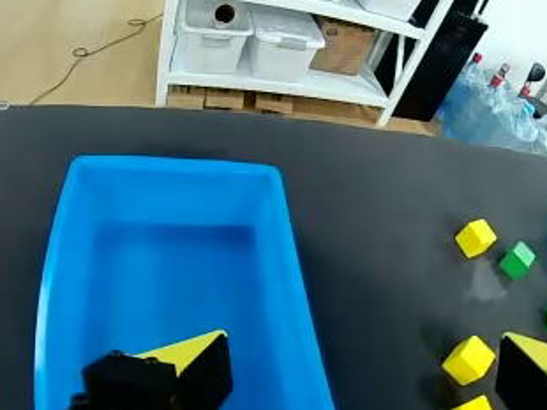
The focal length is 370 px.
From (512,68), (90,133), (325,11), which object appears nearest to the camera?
(90,133)

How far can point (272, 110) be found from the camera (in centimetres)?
168.0

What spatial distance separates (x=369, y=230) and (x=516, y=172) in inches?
14.25

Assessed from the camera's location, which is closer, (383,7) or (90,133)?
(90,133)

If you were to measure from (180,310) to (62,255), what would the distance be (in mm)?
101

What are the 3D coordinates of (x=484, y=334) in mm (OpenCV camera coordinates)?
(207, 135, 315)

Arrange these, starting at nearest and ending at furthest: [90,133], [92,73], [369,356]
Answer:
[369,356] < [90,133] < [92,73]

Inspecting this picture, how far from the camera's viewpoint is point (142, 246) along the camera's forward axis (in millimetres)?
302

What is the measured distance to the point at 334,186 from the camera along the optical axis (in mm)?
406

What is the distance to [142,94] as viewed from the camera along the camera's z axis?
5.063 ft

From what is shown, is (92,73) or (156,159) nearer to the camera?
(156,159)

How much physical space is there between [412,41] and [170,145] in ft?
5.318

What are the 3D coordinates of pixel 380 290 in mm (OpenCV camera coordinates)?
(97, 81, 330)

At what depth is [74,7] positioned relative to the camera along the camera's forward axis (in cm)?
194.7

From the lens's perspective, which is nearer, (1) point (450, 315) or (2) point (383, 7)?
(1) point (450, 315)

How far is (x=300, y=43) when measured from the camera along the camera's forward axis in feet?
4.726

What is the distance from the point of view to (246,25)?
137.2 centimetres

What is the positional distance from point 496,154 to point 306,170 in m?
0.378

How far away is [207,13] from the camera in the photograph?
130.9cm

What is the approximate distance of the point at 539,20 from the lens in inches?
69.86

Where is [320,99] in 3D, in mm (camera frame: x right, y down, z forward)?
(224, -532, 1825)

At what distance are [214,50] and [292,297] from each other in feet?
4.571

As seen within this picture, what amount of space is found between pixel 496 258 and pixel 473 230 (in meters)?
0.063
